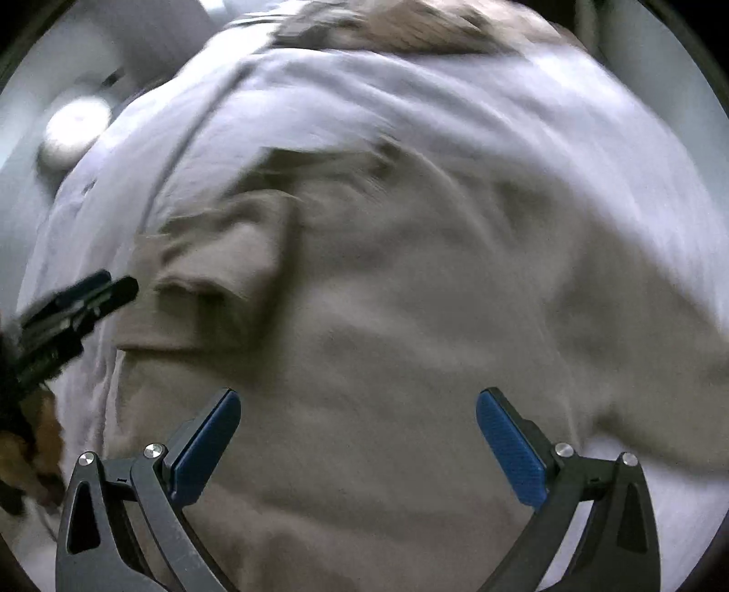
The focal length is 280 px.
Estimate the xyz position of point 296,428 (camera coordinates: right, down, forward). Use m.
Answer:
(-0.041, 0.077, 0.168)

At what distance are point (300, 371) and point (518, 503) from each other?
16.7 centimetres

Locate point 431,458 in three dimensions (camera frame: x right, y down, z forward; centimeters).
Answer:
(4.3, 8.7, 14.4)

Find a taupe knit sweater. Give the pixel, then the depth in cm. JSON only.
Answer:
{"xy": [387, 319], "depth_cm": 18.0}

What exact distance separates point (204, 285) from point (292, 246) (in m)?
0.079

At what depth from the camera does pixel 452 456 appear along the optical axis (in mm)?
141

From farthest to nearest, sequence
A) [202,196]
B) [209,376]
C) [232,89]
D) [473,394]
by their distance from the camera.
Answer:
[232,89], [202,196], [209,376], [473,394]

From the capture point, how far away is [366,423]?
16.1cm

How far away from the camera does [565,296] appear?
0.503 feet

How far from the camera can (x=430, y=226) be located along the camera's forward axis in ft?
0.635

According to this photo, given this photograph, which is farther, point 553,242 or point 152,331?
point 152,331

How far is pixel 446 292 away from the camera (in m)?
0.177

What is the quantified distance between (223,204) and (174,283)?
9.2cm

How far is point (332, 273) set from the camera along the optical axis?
200mm

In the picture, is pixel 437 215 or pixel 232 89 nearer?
pixel 437 215

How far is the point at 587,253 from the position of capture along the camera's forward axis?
15.1 cm

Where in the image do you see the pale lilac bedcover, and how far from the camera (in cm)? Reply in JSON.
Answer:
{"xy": [319, 100], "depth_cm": 27.0}

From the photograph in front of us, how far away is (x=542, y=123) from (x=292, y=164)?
0.864 feet

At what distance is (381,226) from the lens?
0.666 feet
